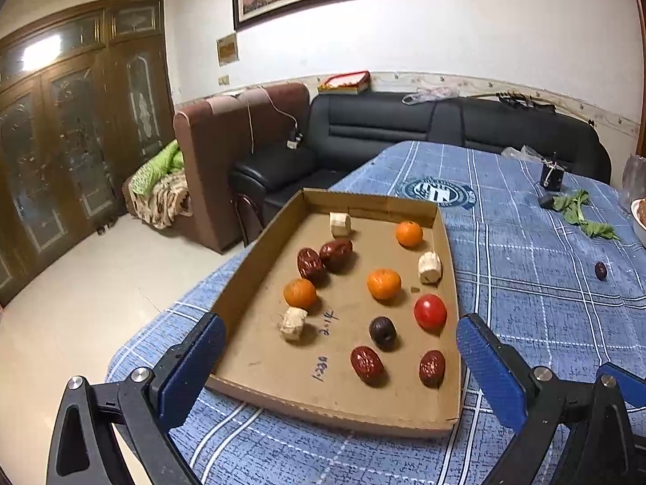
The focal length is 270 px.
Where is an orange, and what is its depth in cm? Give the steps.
Location: (383, 283)
Edges: (367, 284), (401, 284)
Apparent size = 401 − 367 = 34 px
True size ≈ 3.3 cm
Distance from the camera = focal length × true size / apparent size = 270 × 3.3 / 34 = 26.2 cm
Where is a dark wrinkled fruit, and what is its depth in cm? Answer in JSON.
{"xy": [433, 359], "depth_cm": 19.0}
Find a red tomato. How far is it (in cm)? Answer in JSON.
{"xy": [431, 311], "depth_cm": 22.7}
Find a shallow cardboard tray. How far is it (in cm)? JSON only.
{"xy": [307, 379], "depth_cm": 19.7}
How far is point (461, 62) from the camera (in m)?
1.258
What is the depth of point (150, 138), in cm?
254.0
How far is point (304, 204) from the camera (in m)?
0.408
